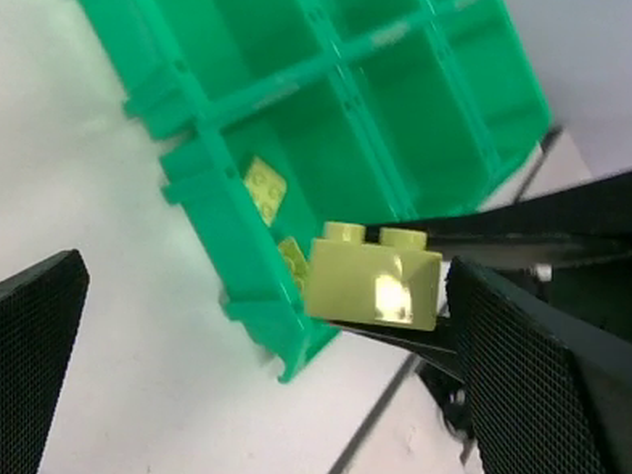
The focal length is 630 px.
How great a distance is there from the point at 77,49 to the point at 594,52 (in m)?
0.527

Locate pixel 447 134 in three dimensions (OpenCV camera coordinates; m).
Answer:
(0.108, -0.085, 0.518)

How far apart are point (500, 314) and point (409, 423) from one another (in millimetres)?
433

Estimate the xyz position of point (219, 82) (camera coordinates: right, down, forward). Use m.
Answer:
(-0.069, -0.111, 0.443)

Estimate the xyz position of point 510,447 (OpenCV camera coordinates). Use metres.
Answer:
(0.033, 0.036, 0.111)

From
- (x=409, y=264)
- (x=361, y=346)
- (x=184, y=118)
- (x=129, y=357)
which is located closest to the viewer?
(x=409, y=264)

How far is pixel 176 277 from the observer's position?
1.348 feet

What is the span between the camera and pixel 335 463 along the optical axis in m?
0.478

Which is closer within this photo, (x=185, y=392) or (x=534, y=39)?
(x=185, y=392)

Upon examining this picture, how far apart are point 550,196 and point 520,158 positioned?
43.2 cm

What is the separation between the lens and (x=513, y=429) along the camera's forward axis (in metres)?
0.109

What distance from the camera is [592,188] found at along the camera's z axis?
15.3 cm

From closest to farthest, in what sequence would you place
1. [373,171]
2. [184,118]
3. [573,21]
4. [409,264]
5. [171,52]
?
1. [409,264]
2. [171,52]
3. [184,118]
4. [373,171]
5. [573,21]

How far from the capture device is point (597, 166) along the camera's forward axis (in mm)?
748

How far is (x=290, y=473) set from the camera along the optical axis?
1.475 ft

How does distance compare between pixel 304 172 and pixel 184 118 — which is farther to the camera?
pixel 304 172

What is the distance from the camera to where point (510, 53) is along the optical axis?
567 mm

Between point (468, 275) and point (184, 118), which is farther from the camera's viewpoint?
point (184, 118)

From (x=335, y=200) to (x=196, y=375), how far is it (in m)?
0.157

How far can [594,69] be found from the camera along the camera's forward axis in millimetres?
670

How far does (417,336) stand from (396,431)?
0.371m

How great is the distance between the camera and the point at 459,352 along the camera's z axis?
0.470 feet

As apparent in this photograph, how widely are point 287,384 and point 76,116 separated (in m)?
0.234
